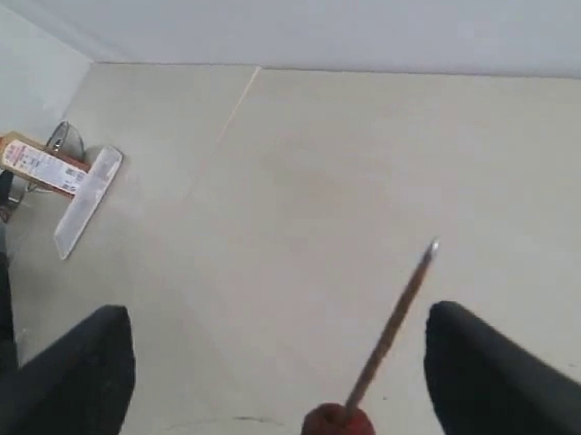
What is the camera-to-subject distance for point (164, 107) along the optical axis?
1069 millimetres

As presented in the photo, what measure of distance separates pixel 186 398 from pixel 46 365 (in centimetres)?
49.8

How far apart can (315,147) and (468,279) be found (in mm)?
271

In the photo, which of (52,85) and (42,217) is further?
(52,85)

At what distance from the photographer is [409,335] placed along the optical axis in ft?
1.281

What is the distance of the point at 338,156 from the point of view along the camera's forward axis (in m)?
0.556

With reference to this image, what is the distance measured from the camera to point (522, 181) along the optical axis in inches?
14.99

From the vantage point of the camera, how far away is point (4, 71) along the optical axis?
5.500ft

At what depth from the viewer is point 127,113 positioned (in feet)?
4.101

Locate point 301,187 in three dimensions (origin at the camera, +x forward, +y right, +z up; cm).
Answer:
(58.0, 1.2, 3.4)

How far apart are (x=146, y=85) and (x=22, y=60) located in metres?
0.742

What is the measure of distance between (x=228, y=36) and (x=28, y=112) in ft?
4.235

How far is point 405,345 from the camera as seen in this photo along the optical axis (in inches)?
15.31

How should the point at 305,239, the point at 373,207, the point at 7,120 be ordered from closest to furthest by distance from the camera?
the point at 373,207, the point at 305,239, the point at 7,120

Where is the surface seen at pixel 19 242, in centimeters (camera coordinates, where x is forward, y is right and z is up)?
(143.3, -77.0, -7.0)

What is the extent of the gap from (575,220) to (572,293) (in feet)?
0.165

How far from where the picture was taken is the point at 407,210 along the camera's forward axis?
44.9 cm

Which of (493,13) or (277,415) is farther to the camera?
(277,415)

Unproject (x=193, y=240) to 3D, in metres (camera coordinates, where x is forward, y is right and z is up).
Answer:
(0.708, -0.136, -0.032)

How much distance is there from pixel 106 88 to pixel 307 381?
1.354 m

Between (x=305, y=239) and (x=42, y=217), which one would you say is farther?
(x=42, y=217)

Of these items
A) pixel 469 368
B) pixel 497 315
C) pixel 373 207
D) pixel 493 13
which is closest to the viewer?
pixel 469 368

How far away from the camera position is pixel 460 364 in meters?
0.102
